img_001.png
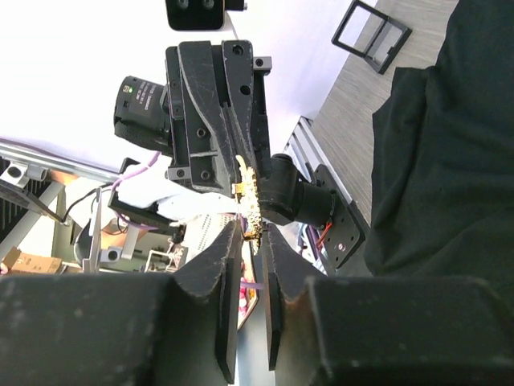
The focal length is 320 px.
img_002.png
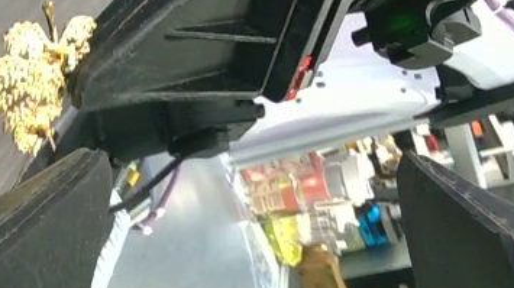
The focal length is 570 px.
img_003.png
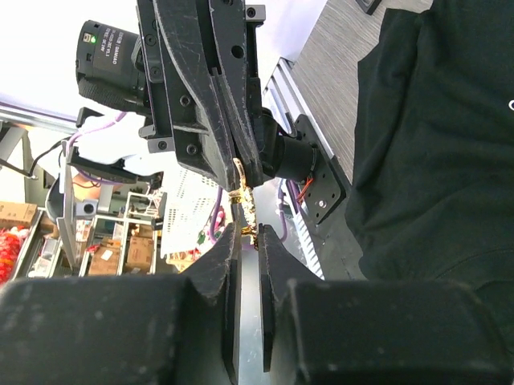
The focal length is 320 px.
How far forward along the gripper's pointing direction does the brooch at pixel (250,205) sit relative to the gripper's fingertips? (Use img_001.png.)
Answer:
0.4 in
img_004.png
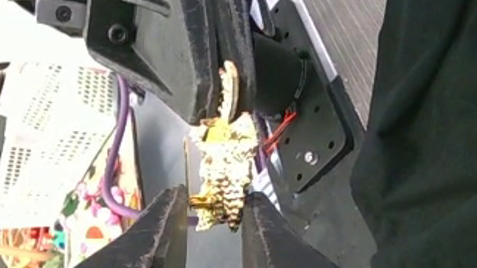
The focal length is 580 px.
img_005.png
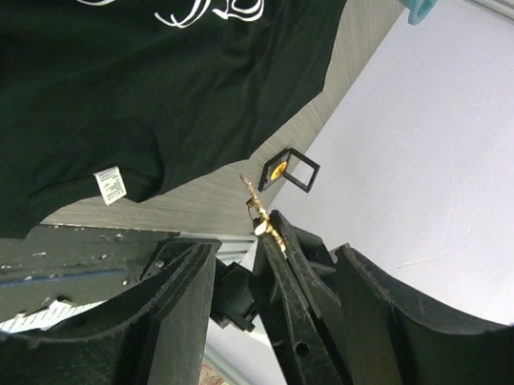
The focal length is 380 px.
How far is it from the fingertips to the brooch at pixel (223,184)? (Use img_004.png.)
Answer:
0.3 in
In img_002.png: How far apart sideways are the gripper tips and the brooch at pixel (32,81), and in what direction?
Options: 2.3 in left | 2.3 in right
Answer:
2.3 in left
